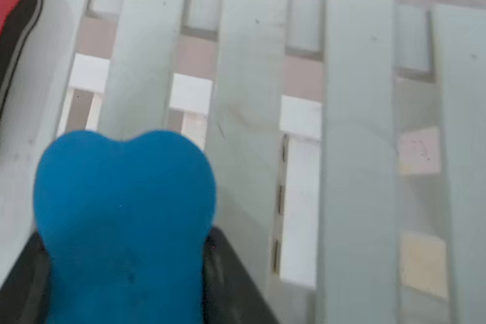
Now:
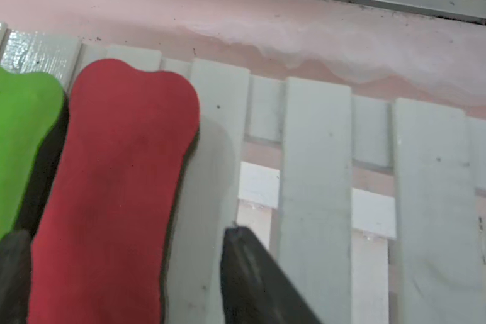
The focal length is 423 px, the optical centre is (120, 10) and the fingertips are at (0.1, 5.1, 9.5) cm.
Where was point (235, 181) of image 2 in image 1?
[70, 49]
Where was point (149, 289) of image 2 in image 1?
out of view
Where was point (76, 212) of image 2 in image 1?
out of view
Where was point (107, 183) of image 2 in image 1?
out of view
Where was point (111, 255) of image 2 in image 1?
out of view
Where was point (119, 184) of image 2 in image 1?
out of view
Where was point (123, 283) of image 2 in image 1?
out of view
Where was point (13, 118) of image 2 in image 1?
out of view
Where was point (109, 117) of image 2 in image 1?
out of view
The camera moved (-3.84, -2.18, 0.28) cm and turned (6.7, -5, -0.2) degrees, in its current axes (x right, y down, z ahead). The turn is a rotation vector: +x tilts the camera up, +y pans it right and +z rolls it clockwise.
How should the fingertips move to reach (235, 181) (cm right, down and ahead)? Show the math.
Match in image 1: (70, 49)
Lens distortion: small
With the camera's turn undone = (70, 49) rotated by (-6.7, 5, 0.2) degrees = (106, 99)
Shift in x = 106 - 235 = -129 px
Pixels from centre = 106 - 120 = -14 px
Depth = (focal length · move right - pixels from centre · move ahead) / shift = (423 · (-3.84) - (-14) · 0.28) / (-129) = (-1624.32 - (-3.92)) / (-129) = -1620.4 / (-129) = 12.6 cm
Right of the camera ≈ 3.4 cm
Down from the camera ≈ 4.7 cm
From the fingertips = (right, down, depth) - fingertips = (3.4, 4.7, 12.6) - (0.1, 5.1, 9.5) = (3.3, -0.4, 3.1) cm
Would closing now pinch that exact spot? no
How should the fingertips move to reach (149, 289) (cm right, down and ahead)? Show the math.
Match in image 1: out of view, so can't triangulate
Depth ≈ 10.2 cm
Right of the camera ≈ 0.7 cm
Down from the camera ≈ 6.3 cm
From the fingertips = (right, down, depth) - fingertips = (0.7, 6.3, 10.2) - (0.1, 5.1, 9.5) = (0.6, 1.2, 0.7) cm
Would closing now pinch that exact spot? maybe
